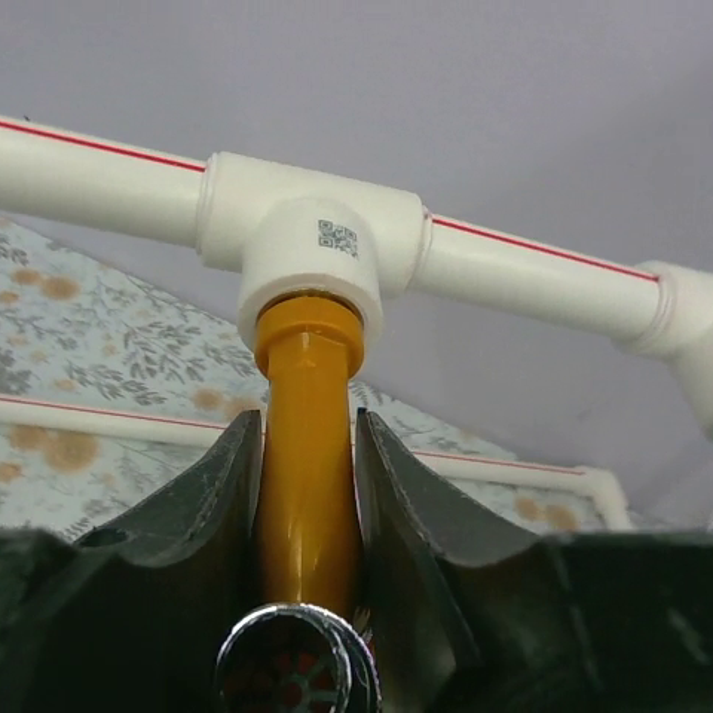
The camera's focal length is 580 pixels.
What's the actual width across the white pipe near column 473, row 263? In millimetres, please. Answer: 23 millimetres
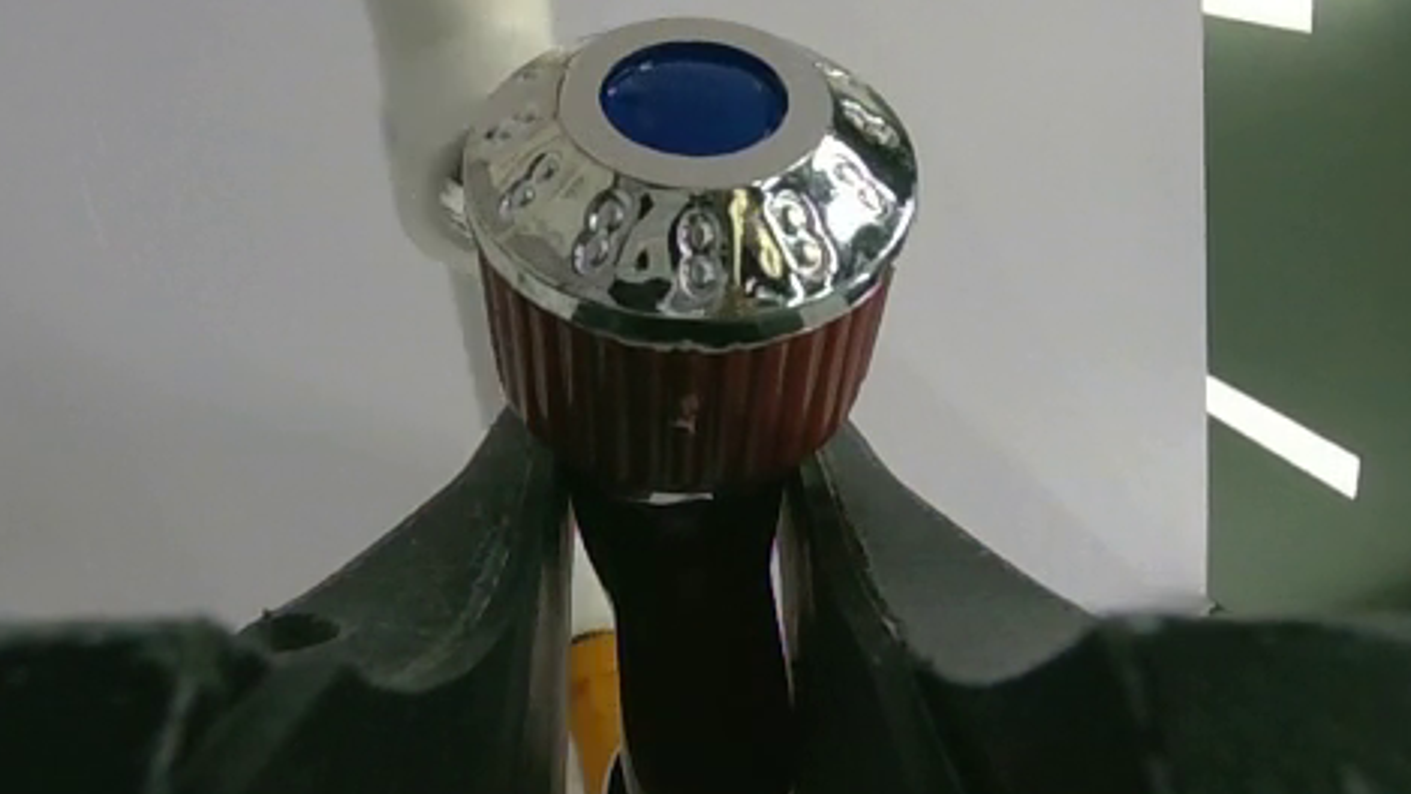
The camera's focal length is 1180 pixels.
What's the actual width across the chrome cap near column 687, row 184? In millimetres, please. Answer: 39 millimetres
